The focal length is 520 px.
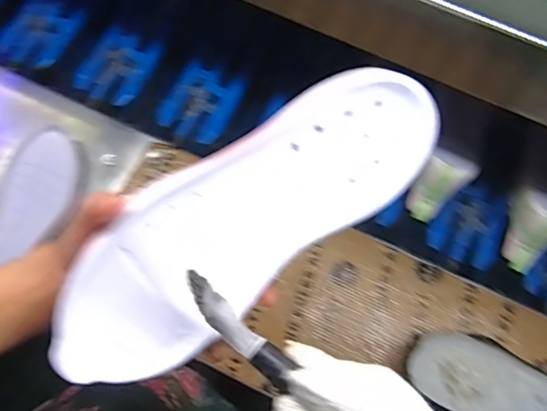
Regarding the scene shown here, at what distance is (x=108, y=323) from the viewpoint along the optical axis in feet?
1.025

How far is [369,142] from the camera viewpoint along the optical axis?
0.343 meters

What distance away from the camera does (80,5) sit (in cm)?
78.8

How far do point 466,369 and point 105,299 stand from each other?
0.449 m

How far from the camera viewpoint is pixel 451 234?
70.8 cm

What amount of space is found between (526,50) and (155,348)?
600 mm

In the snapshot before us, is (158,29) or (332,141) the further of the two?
(158,29)

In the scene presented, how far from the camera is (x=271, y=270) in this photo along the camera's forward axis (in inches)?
12.69

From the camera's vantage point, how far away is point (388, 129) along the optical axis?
1.125 feet

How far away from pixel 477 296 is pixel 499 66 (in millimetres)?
305

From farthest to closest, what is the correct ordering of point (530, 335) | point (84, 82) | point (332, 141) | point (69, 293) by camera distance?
point (84, 82)
point (530, 335)
point (332, 141)
point (69, 293)

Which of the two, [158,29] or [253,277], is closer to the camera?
[253,277]

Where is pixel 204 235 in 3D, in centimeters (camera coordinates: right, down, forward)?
(-4.4, 1.9, 33.0)

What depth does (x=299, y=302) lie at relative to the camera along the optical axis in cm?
64.9

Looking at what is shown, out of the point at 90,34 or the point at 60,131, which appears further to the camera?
the point at 90,34

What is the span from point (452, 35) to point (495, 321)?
0.381 m

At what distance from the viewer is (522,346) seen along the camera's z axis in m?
0.639

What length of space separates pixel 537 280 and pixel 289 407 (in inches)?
21.90

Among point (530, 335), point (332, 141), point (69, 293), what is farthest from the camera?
point (530, 335)

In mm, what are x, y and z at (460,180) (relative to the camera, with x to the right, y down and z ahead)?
(231, -30, 636)

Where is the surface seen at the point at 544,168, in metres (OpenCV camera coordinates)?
(0.359, -0.049, 0.684)

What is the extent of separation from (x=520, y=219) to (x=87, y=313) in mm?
543

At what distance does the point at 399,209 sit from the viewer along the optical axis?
2.311 ft
